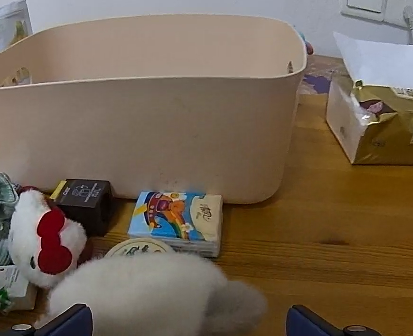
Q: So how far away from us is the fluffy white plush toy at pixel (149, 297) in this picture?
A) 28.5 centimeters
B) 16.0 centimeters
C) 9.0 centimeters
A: B
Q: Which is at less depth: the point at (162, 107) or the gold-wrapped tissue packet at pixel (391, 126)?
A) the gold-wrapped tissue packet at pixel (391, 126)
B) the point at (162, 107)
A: B
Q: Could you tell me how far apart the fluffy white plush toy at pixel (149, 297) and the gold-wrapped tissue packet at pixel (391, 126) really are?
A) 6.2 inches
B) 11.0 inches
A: B
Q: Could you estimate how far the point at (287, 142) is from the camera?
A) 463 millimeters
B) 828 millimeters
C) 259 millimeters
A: C
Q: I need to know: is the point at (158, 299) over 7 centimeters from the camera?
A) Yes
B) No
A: A
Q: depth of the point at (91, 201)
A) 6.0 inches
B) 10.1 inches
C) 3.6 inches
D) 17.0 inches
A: B
